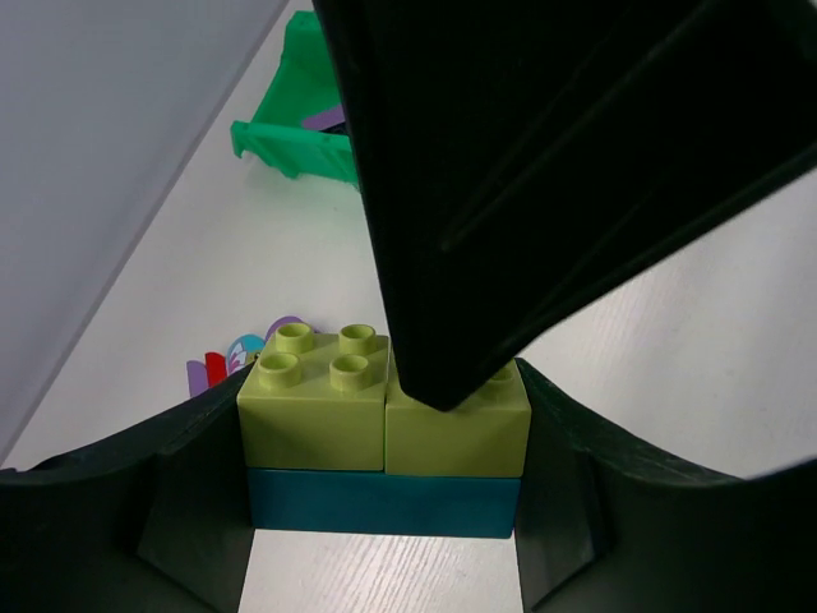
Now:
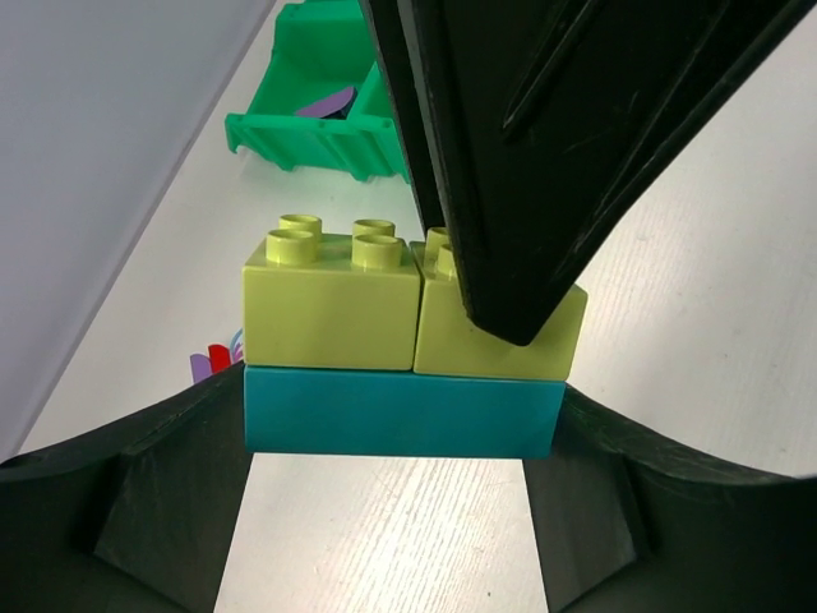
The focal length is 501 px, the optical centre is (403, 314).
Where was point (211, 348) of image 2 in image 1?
[207, 355]
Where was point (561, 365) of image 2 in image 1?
moved
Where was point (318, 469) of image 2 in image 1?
hidden
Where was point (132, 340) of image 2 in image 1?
[131, 339]
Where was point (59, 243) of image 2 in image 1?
[62, 239]
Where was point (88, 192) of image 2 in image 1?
[93, 189]
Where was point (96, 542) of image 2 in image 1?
on the gripper
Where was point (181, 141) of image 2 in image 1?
[188, 140]
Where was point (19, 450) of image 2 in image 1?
[17, 441]
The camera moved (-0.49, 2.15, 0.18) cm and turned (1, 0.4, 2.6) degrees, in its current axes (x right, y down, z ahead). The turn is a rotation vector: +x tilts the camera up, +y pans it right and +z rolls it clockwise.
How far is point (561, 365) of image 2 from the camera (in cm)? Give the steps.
Match in image 1: it moved, so can't triangulate
Depth by eye ≈ 9.9 cm
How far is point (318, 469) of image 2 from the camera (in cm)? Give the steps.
Match in image 1: hidden, so can't triangulate
Depth by eye ≈ 37.6 cm
